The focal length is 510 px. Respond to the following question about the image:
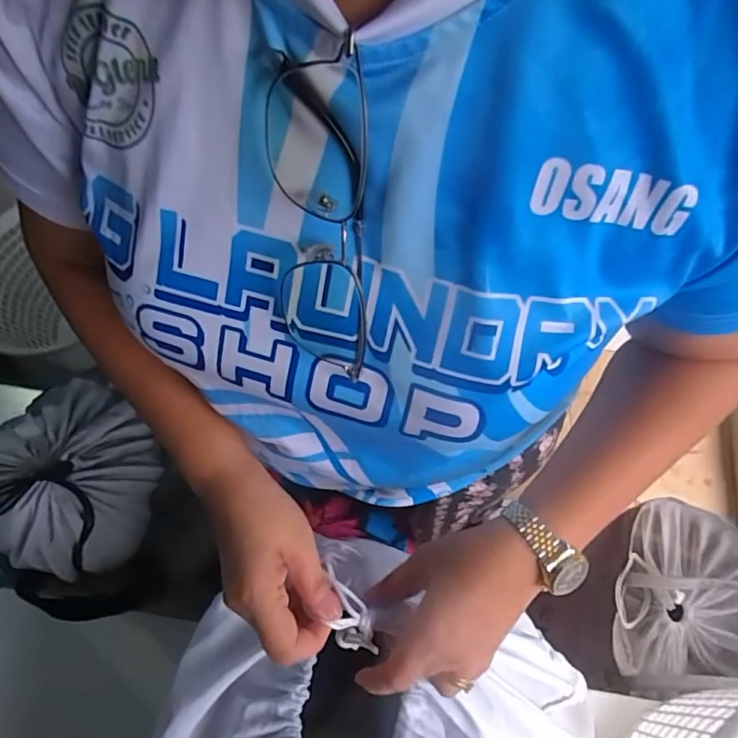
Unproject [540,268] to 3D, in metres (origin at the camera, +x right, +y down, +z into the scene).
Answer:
(0.072, -0.042, 0.215)

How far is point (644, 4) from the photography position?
0.163 m

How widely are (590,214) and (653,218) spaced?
28 mm

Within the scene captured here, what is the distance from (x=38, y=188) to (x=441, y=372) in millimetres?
260

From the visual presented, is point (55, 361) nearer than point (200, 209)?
No

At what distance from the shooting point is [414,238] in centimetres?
21.7

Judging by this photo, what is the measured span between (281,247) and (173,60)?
3.21 inches

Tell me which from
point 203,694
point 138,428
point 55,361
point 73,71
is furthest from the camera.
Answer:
point 55,361

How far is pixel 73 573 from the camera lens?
25.02 inches

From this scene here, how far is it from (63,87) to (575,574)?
390 mm

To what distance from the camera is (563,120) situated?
0.185m

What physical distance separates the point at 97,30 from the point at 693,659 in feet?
3.443

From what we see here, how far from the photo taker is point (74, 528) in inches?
25.05

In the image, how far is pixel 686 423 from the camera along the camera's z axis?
0.351m

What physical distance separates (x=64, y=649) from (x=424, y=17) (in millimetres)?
990

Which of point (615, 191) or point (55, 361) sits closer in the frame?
point (615, 191)

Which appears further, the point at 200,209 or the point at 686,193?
the point at 200,209

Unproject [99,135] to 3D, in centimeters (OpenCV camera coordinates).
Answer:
(-12.3, -10.6, 23.3)

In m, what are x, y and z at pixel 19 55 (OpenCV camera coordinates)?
(-0.154, -0.139, 0.226)

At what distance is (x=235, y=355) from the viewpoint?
265 mm

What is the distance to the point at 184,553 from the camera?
797 mm

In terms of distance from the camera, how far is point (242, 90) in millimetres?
201

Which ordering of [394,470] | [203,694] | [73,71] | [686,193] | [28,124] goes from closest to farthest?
1. [686,193]
2. [73,71]
3. [28,124]
4. [394,470]
5. [203,694]
